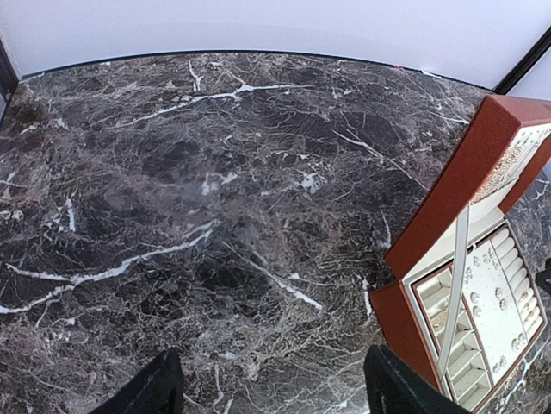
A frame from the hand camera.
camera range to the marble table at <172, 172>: 30.4 centimeters
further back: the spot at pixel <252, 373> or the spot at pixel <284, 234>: The spot at pixel <284, 234>
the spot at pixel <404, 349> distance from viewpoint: 24.2 centimeters
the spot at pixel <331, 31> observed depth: 44.6 centimeters
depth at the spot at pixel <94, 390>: 19.5 centimeters
